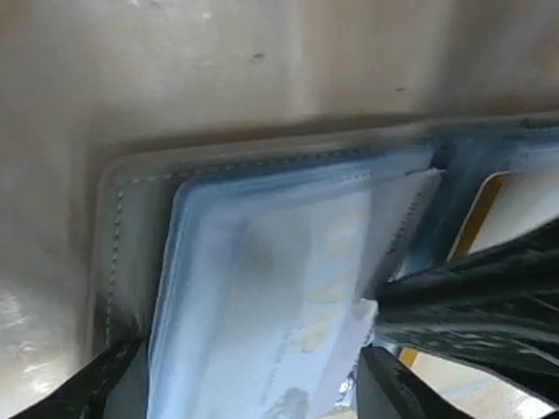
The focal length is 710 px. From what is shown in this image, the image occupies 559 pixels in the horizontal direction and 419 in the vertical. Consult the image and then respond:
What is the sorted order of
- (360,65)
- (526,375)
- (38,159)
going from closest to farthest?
(38,159), (360,65), (526,375)

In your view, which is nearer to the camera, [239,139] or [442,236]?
[239,139]

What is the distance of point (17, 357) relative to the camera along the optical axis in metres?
0.142

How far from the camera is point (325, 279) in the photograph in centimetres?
16.3

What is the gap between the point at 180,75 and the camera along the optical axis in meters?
0.121

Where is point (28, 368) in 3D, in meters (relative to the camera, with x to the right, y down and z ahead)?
(-0.053, 0.033, 0.145)

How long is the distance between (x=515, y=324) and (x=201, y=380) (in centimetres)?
6.9

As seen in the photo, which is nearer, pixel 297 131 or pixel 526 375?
pixel 297 131

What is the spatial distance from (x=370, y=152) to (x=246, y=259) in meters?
0.034

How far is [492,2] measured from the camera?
0.147 meters

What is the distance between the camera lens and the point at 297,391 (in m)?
0.188

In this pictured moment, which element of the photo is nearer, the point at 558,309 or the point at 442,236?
the point at 558,309

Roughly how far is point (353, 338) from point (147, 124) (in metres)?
0.090

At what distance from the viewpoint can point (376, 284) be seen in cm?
17.6

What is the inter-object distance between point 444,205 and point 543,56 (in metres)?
0.039

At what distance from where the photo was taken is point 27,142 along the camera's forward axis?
11.4 cm

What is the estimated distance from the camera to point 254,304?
154 mm

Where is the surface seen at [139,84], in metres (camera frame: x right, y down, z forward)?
(-0.023, -0.020, 0.118)

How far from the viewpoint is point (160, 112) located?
0.124 meters

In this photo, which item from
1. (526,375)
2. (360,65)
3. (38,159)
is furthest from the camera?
(526,375)

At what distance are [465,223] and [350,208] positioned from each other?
4.1 cm

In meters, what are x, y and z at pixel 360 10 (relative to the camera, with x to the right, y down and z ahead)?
(0.014, -0.035, 0.132)
